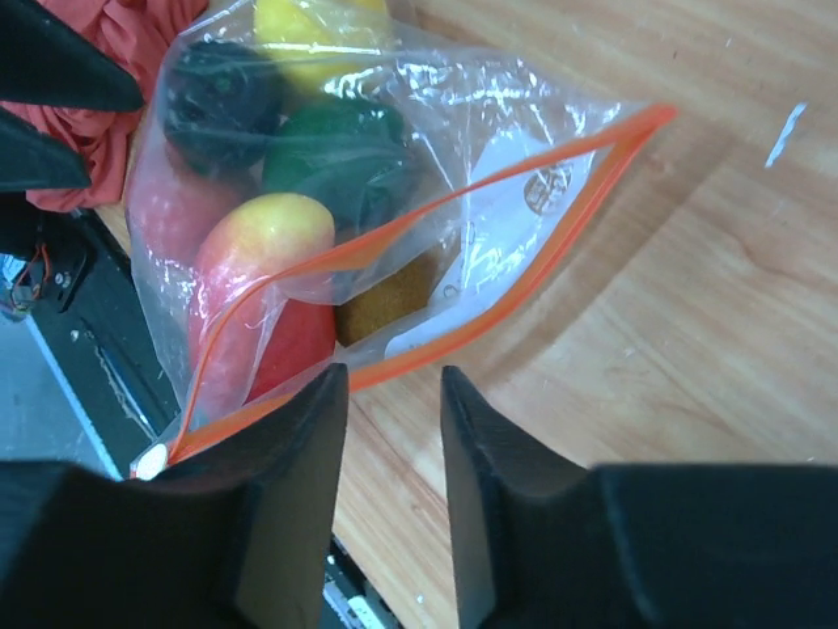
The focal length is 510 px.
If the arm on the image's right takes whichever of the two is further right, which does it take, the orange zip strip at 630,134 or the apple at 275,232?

the orange zip strip

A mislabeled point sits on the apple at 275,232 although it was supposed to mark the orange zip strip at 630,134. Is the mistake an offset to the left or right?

left

